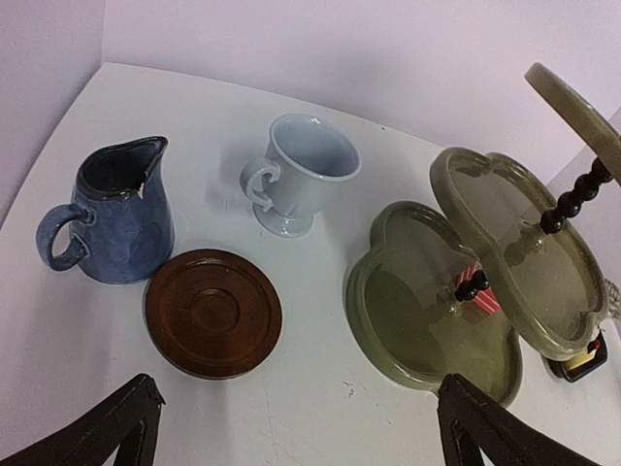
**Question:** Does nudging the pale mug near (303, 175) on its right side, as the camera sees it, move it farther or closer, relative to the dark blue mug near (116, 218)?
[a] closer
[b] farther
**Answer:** [a]

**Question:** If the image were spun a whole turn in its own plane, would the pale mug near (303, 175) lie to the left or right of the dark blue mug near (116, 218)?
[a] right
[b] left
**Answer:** [a]

